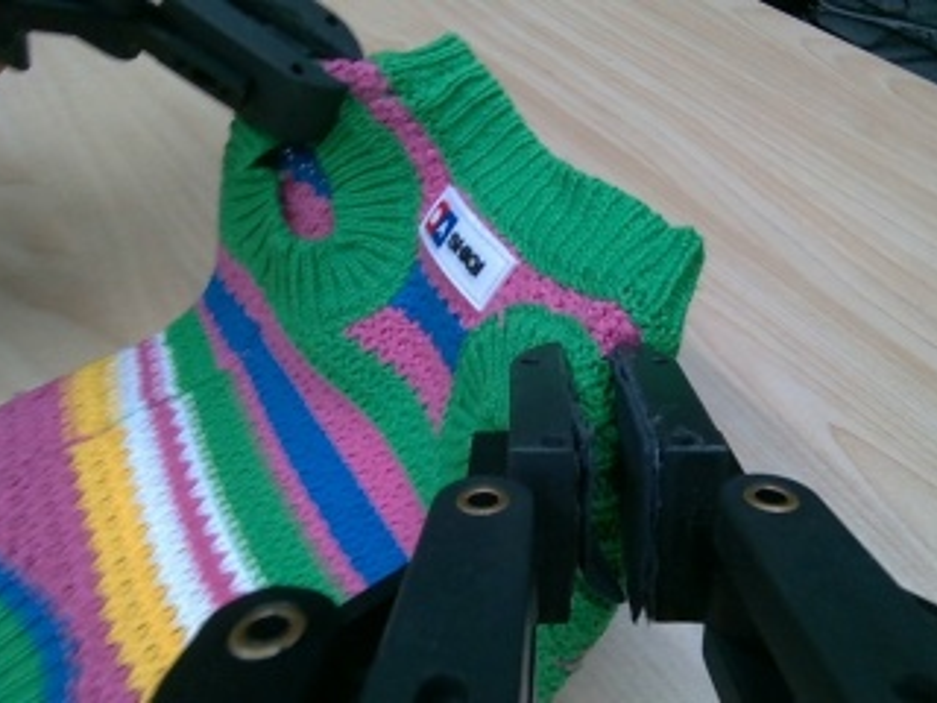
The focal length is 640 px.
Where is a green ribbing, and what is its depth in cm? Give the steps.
Location: (267, 531)
Edge pixels: (215, 482), (262, 457)
Span in the image = √((262 − 215)² + (482 − 457)²) = 53 px
Real span ≈ 1.4 cm
Distance = focal length × real span ÷ span in the image = 640 × 1.4 ÷ 53 = 16.9 cm
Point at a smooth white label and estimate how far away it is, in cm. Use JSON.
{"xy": [472, 256], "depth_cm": 14.8}
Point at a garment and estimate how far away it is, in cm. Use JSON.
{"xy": [229, 461], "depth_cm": 17.9}
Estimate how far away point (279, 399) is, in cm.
18.7
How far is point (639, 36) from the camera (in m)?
0.319
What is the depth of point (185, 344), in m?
0.203
